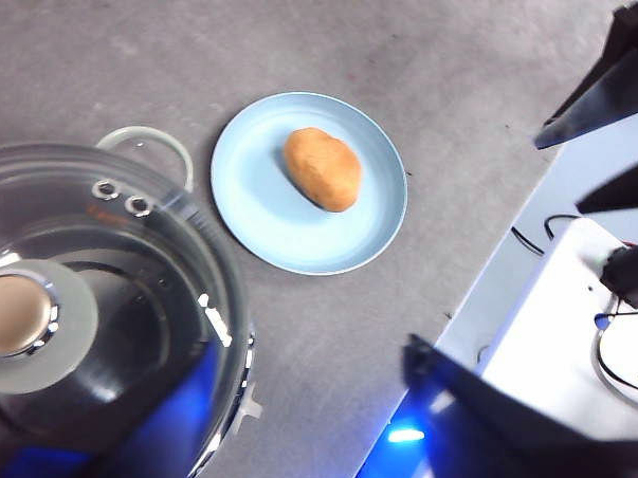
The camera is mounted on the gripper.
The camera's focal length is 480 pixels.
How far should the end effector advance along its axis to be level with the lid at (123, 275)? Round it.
24 cm
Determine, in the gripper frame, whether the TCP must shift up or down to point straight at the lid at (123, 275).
down
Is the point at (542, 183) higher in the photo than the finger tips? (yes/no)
yes
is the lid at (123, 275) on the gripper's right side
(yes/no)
no
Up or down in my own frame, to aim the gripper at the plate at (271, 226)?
down
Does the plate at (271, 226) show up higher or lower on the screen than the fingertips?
higher
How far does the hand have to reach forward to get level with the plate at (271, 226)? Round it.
34 cm
